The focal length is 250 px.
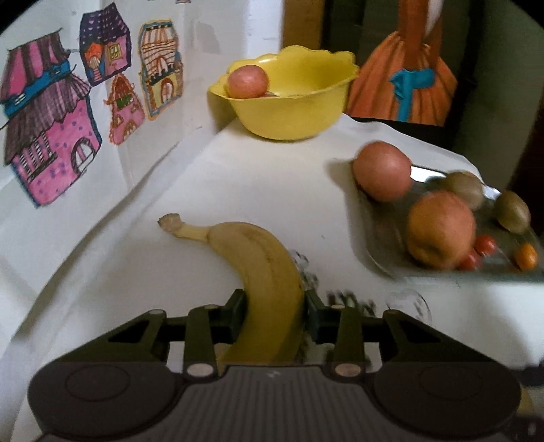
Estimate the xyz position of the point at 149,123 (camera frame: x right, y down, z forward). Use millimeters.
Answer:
(-120, -108, 203)

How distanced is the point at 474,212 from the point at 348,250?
22.1 cm

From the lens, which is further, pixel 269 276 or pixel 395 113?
pixel 395 113

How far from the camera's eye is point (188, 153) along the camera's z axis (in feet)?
0.978

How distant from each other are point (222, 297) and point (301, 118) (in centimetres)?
24.3

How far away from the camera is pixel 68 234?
0.438ft

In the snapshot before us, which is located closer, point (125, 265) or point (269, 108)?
point (125, 265)

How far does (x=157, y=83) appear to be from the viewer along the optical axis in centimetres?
19.5

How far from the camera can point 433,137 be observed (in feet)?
3.043

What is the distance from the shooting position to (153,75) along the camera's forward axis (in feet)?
0.608

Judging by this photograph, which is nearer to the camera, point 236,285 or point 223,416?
point 223,416

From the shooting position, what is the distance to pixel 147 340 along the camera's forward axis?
74 millimetres

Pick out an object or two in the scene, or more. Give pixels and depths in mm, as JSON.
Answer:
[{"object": "yellow banana", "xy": [262, 262], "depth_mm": 153}, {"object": "yellow bowl", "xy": [292, 112], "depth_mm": 287}, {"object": "apple", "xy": [247, 82], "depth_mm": 303}, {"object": "tray", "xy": [371, 245], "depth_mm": 202}]

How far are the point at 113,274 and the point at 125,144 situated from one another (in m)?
0.109

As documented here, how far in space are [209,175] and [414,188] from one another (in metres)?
0.259

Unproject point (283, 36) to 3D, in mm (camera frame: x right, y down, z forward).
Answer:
(17, -401, 390)

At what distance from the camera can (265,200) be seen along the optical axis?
0.827ft

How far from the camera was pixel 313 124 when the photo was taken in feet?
1.039
